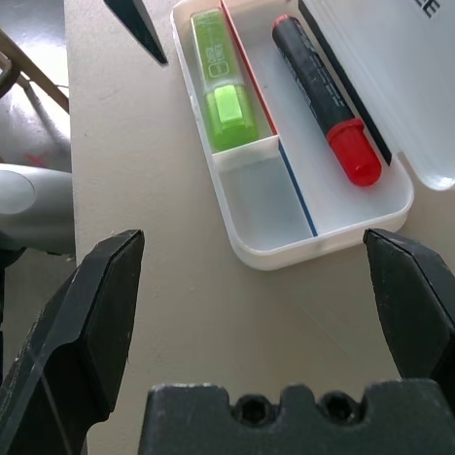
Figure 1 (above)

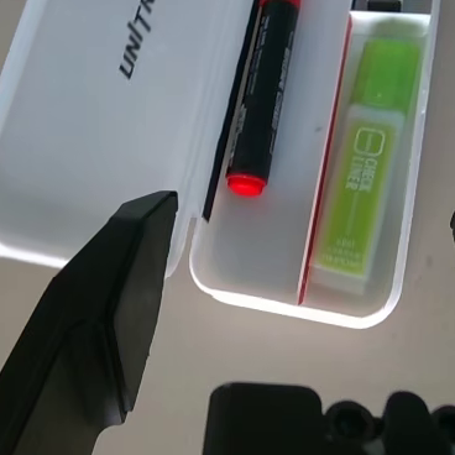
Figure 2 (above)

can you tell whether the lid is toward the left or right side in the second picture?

left

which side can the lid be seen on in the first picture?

right

